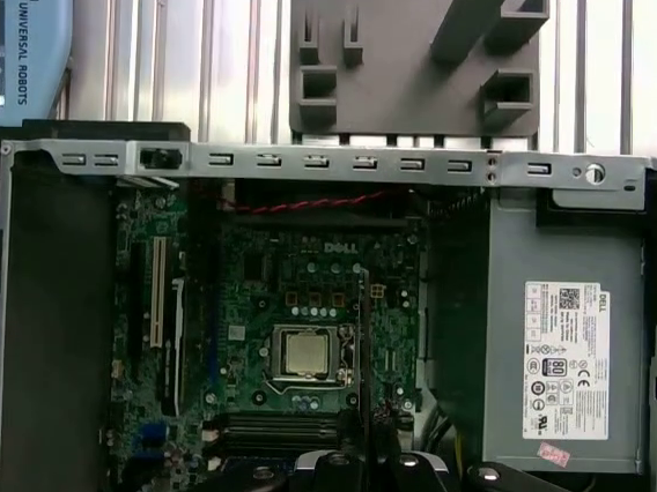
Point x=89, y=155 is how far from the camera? That's 0.212 meters.
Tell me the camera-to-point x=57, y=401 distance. 0.279 meters or so.
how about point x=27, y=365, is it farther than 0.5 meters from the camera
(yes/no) no
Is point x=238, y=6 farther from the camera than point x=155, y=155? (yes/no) yes
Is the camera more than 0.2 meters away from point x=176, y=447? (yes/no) yes
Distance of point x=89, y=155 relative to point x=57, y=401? Best guess: 0.163 meters.
